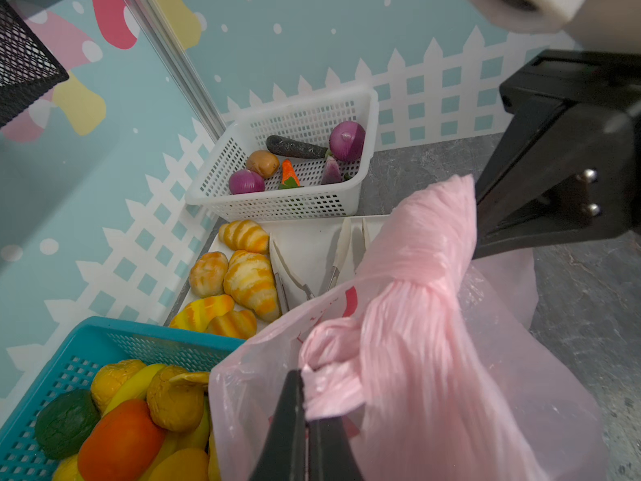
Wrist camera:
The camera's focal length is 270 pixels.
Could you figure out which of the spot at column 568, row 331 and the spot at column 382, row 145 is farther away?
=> the spot at column 382, row 145
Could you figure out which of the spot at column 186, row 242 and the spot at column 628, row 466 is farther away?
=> the spot at column 186, row 242
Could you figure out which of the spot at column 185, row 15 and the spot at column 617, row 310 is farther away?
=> the spot at column 185, row 15
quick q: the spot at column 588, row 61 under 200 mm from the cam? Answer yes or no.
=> yes
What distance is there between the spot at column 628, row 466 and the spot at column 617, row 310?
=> roughly 135 mm
